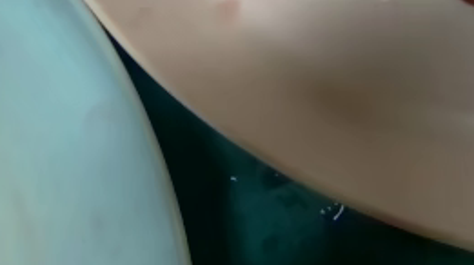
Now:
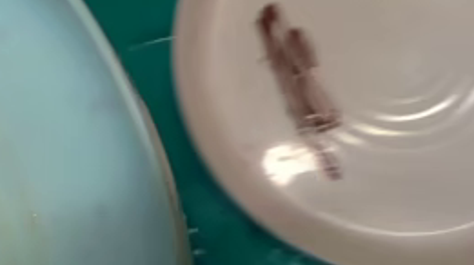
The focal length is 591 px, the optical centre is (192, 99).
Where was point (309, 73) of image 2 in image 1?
out of view
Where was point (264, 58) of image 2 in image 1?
out of view
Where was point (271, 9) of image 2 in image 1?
out of view
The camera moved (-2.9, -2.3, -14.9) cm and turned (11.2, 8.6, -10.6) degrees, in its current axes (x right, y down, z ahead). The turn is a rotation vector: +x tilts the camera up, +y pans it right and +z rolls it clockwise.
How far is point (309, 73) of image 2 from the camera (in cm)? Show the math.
Match in image 1: out of view, so can't triangulate
Depth by eye ~ 25.5 cm
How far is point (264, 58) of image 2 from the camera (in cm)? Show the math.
Match in image 1: out of view, so can't triangulate
Depth by eye ~ 25.8 cm
